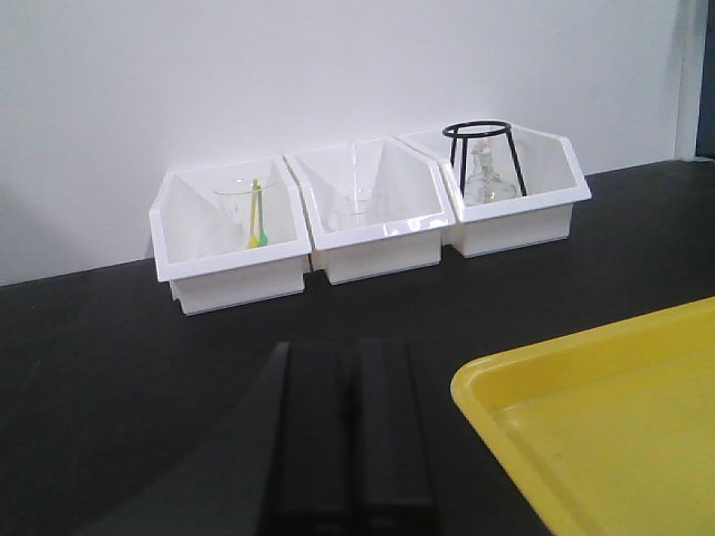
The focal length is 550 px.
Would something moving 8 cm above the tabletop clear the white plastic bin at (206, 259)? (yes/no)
no

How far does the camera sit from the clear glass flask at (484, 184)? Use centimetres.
70.1 cm

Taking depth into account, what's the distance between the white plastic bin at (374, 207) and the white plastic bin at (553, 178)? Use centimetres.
23.7 cm

